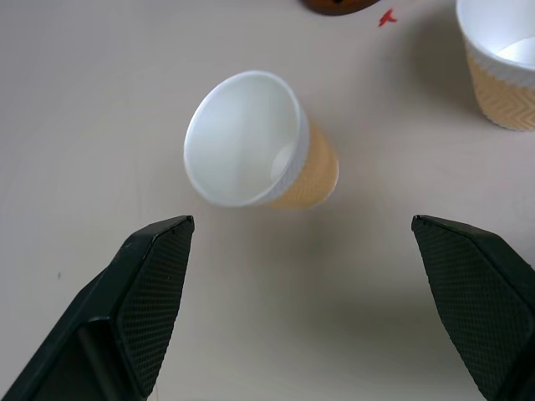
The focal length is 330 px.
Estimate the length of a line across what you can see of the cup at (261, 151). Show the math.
Actual span ≈ 6.9 cm
Opposite edges: (261, 71), (261, 204)
Span in the image = 204 - 71 = 133 px
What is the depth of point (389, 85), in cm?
22.0
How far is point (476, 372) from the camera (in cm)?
7.2
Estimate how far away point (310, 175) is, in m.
0.18
